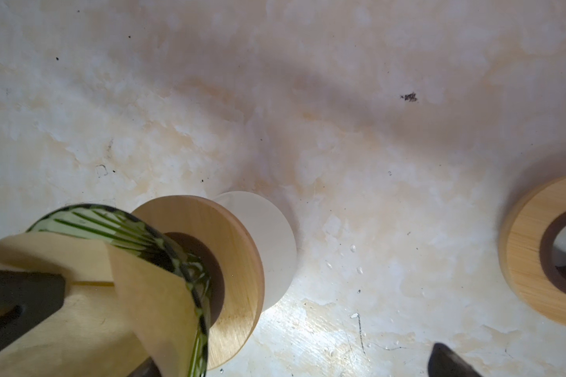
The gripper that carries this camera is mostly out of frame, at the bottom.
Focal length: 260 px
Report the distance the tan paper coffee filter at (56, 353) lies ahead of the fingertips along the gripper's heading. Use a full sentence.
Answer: To be level with the tan paper coffee filter at (56, 353), the gripper must still advance 1.5cm.
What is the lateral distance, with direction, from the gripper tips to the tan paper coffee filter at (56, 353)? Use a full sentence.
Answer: Laterally, the tan paper coffee filter at (56, 353) lies away from the gripper tips by 10.4cm left.
